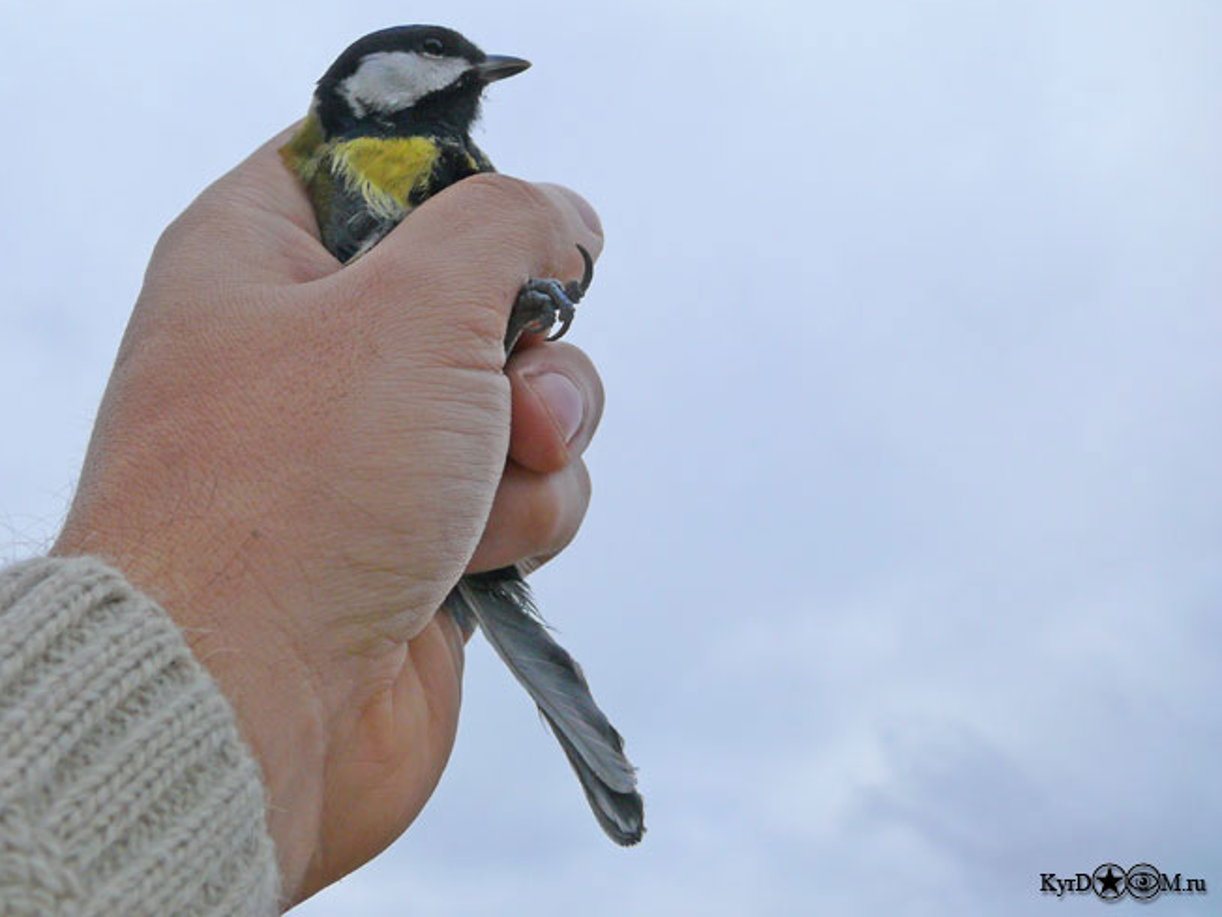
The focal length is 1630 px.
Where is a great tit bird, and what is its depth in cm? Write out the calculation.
Position in the image: (375, 190)
Endpoints: (375, 32), (611, 837)
Size in pixels = sqrt((611 - 375)^2 + (837 - 32)^2) = 839 px
Physical size: about 13.3 cm
Depth = focal length * physical size / size in pixels = 1630 * 13.3 / 839 = 25.8 cm
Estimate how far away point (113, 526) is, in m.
0.165
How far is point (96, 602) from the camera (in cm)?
14.2
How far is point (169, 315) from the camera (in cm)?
18.9
